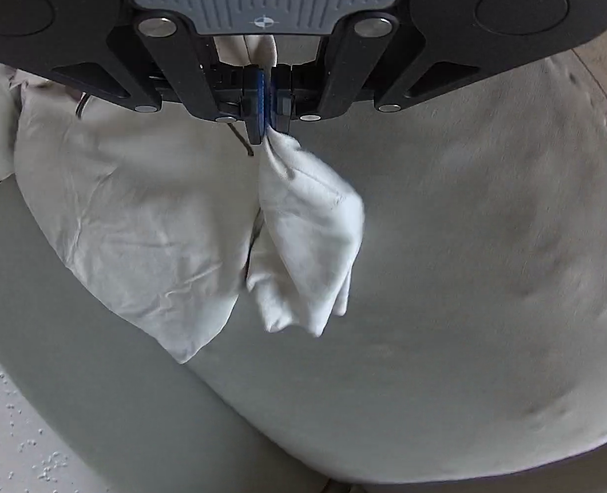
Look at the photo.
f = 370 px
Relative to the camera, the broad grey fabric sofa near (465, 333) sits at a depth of 24.9 cm.
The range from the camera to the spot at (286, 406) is 44.3 cm.
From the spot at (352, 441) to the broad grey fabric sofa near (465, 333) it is 25.8 cm.
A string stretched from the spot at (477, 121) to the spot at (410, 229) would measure 8.3 cm.
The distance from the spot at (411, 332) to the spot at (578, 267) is 13.9 cm.
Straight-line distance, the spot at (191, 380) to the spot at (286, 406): 21.7 cm.
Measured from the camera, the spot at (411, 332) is 27.5 cm away.
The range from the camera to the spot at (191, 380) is 57.7 cm.
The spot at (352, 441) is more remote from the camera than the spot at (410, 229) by 19.4 cm.
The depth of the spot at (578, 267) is 17.7 cm.
